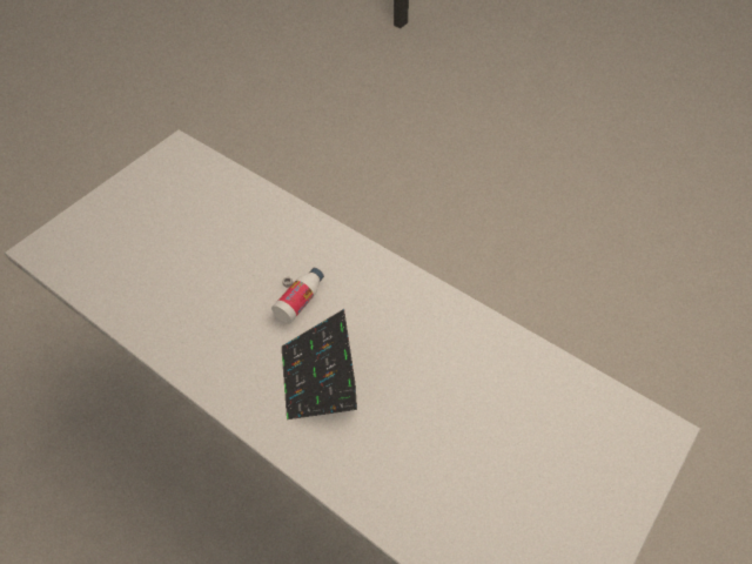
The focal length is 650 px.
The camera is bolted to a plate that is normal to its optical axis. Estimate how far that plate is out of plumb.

Roughly 53°

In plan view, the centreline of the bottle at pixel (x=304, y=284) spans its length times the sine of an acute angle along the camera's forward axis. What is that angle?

Roughly 57°

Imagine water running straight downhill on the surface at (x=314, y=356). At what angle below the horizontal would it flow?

Roughly 38°

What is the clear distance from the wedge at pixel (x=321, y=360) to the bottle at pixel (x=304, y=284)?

Roughly 0.040 metres

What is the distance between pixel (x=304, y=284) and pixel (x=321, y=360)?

Roughly 0.182 metres

